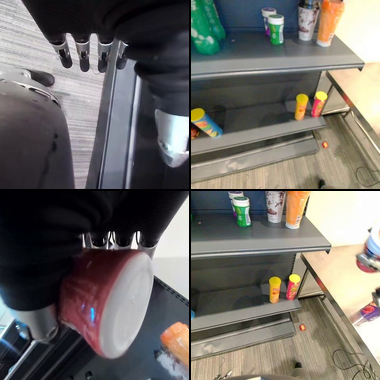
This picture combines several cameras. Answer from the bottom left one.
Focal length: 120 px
> What is the distance between the camera and point (61, 282)?
approximately 7.3cm
> Please report the distance between the lens and point (92, 334).
approximately 6.3cm
> What's the camera depth reading for point (73, 225)?
approximately 5.2cm
> What's the depth to point (106, 352)?
approximately 6.7cm
> Work out how far point (92, 334) is from point (106, 238).
approximately 9.5cm
> Give me the depth of point (89, 253).
approximately 7.6cm
> distance from camera to point (93, 240)?
approximately 12.2cm
> What is the distance between the camera and point (106, 238)?
approximately 12.1cm
